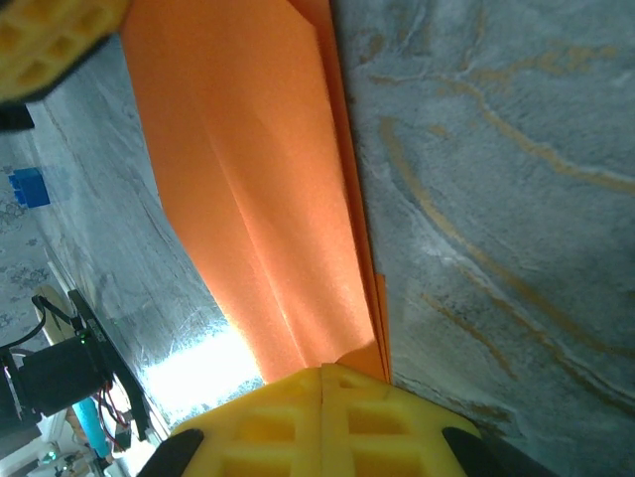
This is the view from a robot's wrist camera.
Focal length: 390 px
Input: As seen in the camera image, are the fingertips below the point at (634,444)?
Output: No.
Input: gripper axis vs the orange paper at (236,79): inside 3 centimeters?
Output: no
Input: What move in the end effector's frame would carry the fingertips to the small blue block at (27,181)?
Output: It's 286 millimeters to the left, 37 millimeters down and 296 millimeters forward.
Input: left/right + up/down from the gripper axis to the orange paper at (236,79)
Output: Aligning the claw with the orange paper at (236,79) in the gripper's own frame takes 19 millimeters to the left and 67 millimeters up.
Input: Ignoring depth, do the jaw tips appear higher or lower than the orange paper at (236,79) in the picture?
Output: In the picture, the jaw tips appear lower than the orange paper at (236,79).
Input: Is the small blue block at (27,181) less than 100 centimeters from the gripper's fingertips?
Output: yes
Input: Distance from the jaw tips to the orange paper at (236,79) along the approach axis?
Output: Still 22 millimeters.
